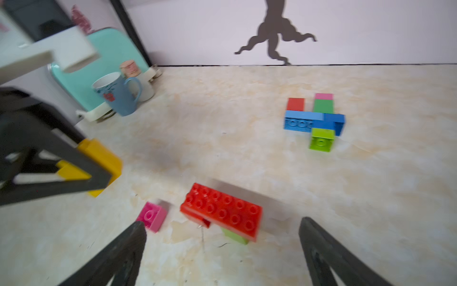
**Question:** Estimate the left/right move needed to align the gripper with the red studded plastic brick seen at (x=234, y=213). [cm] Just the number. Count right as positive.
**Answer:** 1.2

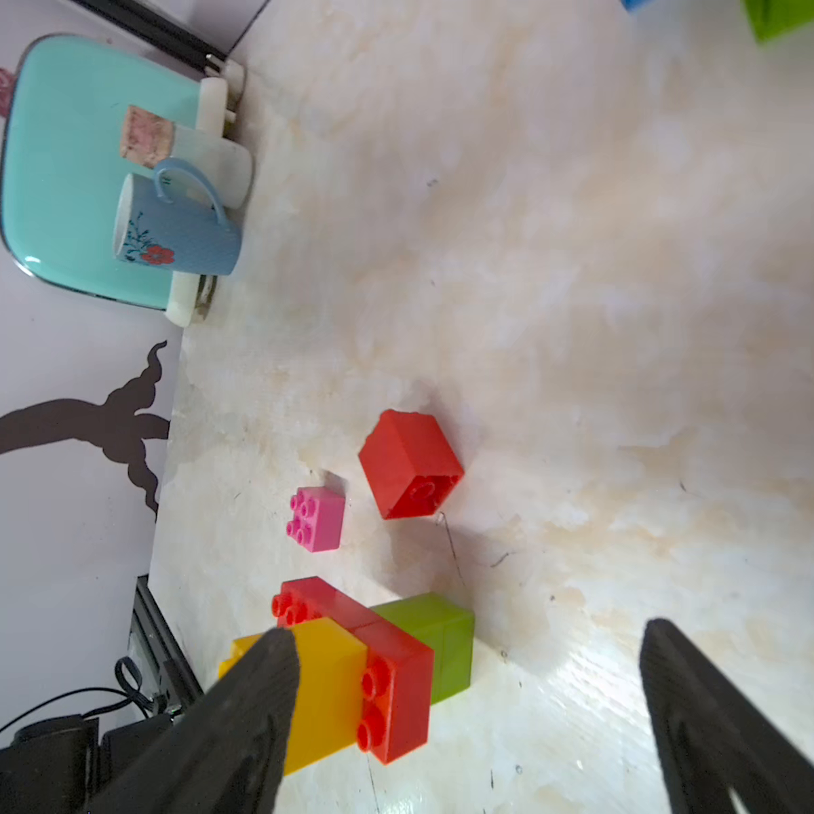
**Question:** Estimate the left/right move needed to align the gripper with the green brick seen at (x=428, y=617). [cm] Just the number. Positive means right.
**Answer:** -1.9

